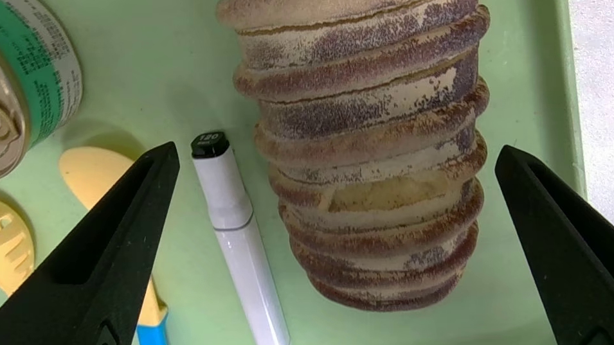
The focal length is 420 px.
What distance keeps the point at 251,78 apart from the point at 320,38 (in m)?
0.022

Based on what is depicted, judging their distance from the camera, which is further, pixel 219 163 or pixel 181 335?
pixel 181 335

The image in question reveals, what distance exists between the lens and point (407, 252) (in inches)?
4.67

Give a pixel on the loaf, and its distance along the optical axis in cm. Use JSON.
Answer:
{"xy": [361, 135], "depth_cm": 10.3}

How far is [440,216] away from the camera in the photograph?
11.7 centimetres

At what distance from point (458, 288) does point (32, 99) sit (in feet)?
0.595

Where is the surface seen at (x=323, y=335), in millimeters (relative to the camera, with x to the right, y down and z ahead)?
(8, 85, 216)

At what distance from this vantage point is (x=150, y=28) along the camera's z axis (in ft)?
0.493

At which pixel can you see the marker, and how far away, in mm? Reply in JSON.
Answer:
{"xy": [245, 251], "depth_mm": 182}

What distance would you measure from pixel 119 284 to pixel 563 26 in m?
0.144

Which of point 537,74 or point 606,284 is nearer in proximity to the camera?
point 606,284

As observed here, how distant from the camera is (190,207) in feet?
0.625

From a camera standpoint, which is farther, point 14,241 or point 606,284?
point 14,241

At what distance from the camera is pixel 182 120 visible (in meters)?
0.166

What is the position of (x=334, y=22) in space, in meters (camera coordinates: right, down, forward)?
(0.006, -0.032, 0.092)

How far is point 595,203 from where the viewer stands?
0.162m

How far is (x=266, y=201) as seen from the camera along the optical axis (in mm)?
181

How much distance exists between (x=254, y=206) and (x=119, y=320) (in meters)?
0.100

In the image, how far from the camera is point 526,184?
0.363ft
